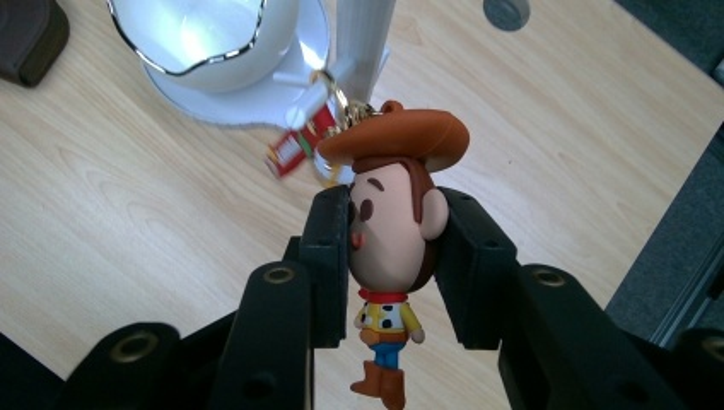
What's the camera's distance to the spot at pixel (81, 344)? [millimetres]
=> 302 millimetres or so.
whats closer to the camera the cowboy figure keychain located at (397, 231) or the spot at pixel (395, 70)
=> The cowboy figure keychain located at (397, 231), by the look of it.
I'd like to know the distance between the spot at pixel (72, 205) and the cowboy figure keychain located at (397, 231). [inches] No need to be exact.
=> Around 13 inches.
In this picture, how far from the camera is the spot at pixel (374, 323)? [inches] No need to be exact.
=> About 4 inches from the camera.
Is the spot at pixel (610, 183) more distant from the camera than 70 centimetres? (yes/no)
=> no
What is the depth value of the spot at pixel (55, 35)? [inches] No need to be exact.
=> Somewhere near 12 inches.
